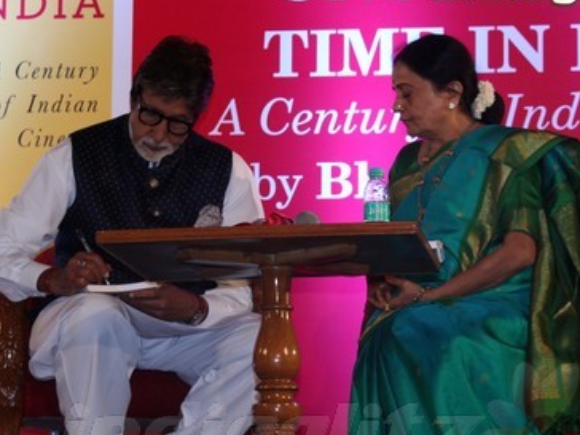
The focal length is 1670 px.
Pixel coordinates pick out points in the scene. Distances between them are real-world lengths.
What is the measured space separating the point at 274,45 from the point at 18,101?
912 mm

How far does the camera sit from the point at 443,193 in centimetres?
461

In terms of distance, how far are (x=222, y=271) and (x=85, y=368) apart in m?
0.52

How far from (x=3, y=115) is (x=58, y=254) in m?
1.07

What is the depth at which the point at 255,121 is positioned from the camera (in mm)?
5717

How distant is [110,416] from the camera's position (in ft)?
14.6

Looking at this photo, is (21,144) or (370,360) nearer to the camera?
(370,360)

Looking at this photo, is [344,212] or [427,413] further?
[344,212]

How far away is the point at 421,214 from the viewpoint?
465 centimetres

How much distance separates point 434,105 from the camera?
4.69 meters

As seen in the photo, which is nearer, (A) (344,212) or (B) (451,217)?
(B) (451,217)

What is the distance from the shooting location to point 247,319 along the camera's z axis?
476 cm

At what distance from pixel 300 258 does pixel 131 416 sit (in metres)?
1.00

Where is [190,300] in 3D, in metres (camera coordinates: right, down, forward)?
(-0.27, 0.22, 4.52)

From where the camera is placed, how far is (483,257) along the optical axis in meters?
4.50

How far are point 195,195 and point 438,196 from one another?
74 centimetres

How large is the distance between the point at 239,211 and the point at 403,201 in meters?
0.51

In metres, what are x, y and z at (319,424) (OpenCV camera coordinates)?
(0.10, 0.69, 5.52)

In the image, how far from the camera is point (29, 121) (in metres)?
5.77

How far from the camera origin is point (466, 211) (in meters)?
4.58

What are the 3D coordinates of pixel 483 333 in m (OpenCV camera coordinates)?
(0.51, 0.31, 4.38)
